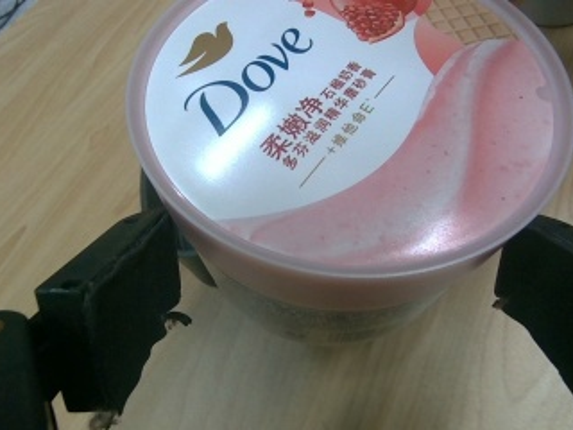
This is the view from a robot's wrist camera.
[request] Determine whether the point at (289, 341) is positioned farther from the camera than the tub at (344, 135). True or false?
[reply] True.
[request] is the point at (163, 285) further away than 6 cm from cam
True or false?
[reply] True.
